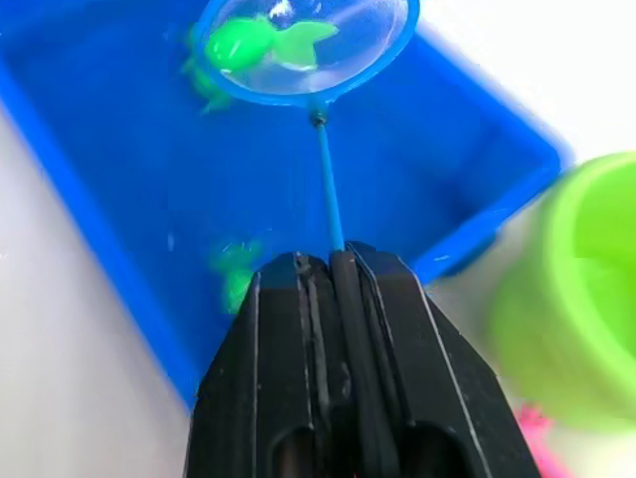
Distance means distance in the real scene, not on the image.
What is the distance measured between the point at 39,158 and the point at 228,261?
94mm

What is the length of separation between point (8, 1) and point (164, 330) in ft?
0.80

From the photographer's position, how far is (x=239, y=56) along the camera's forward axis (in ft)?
0.58

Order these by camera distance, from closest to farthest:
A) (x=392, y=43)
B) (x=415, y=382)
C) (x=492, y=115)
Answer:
(x=415, y=382) → (x=392, y=43) → (x=492, y=115)

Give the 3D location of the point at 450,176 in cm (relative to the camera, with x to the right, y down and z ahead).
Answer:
(6.9, -3.3, 26.8)

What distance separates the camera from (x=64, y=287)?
259mm

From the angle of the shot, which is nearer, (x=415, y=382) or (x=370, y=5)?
(x=415, y=382)

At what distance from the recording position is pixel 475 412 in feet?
0.19

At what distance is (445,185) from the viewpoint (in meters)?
0.27

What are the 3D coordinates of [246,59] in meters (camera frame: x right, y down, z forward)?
(-0.025, -0.063, 0.177)

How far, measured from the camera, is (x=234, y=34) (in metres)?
0.18

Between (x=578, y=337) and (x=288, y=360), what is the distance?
13.7 centimetres

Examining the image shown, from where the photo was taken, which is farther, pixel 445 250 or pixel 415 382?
pixel 445 250

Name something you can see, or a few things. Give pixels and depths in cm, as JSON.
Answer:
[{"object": "green fish", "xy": [245, 41], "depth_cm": 17.9}]

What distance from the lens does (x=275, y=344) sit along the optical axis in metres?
0.06

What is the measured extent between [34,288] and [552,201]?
9.72 inches

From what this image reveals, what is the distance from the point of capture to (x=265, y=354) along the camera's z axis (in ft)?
0.20

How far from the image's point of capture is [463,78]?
23.7cm
